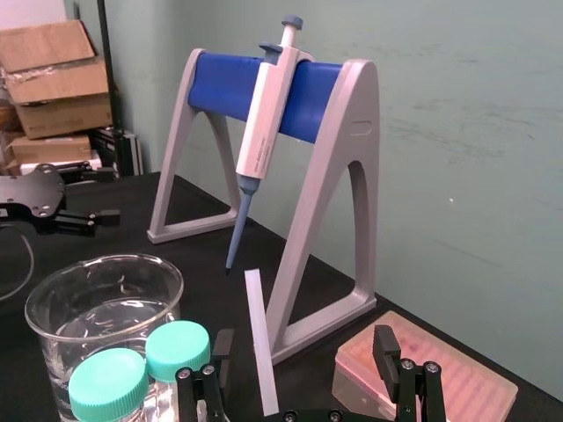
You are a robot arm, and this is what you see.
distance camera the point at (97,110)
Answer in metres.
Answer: Approx. 1.650m
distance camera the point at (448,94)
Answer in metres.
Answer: Approx. 0.587m
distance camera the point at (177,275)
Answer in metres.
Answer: Approx. 0.252m
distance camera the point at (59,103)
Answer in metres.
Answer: Approx. 1.556m
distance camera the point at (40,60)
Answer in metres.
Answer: Approx. 1.470m
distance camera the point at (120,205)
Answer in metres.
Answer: Approx. 0.640m
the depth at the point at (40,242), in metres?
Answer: Approx. 0.505m
